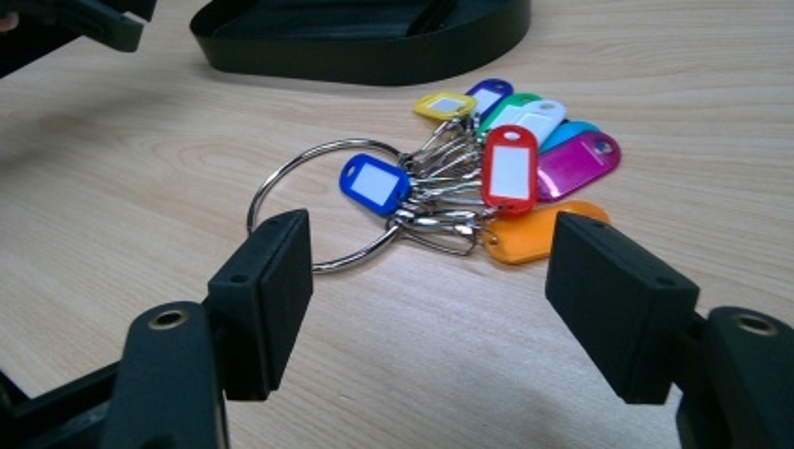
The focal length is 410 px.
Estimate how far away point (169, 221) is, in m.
0.211
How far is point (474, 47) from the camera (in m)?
0.240
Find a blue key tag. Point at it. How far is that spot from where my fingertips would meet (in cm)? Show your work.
Where the fingertips would meet: at (428, 255), depth ≈ 11.2 cm
Blue key tag: at (373, 182), depth ≈ 18.2 cm
Ahead = object depth - fingertip depth = 18.2 - 11.2 = 7.0 cm
Right of the fingertips ≈ -1.9 cm
Down from the fingertips ≈ -2.8 cm
Straight-line distance = √(ahead² + right² + down²) = √(7.0² + (-1.9)² + (-2.8)²) = 7.8 cm
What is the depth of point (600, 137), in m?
0.174
